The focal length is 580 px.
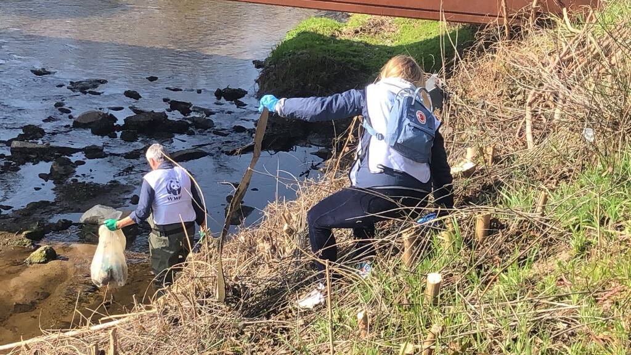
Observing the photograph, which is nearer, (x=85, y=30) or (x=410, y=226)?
(x=410, y=226)

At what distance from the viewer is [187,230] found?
5531 millimetres

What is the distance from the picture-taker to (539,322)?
3.20 meters

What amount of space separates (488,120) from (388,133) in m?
2.93

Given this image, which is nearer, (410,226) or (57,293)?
(410,226)

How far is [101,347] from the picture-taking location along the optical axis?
4.36 m

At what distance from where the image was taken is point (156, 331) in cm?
425

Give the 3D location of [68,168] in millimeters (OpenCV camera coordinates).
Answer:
(-4155, -150, 9844)

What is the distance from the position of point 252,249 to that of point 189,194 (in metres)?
0.74

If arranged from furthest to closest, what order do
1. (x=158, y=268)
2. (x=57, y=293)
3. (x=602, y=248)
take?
(x=57, y=293), (x=158, y=268), (x=602, y=248)

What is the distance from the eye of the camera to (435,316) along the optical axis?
3412 millimetres

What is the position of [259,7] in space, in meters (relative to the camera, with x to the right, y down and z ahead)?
(-2.27, -6.93, 23.78)

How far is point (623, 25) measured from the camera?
16.9 ft

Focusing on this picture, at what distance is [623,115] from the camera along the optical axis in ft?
14.2

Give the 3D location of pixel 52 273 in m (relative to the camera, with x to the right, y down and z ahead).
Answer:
(-3.16, 1.16, 7.02)

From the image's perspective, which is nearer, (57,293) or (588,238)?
(588,238)

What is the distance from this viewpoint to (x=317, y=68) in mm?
12359

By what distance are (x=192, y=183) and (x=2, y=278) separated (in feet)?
10.3

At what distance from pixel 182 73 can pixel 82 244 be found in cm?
830

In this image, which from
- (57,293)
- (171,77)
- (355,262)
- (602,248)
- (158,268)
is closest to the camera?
(602,248)

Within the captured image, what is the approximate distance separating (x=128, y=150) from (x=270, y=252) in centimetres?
669

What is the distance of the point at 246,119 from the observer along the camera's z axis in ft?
40.8

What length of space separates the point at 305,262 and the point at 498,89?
399cm
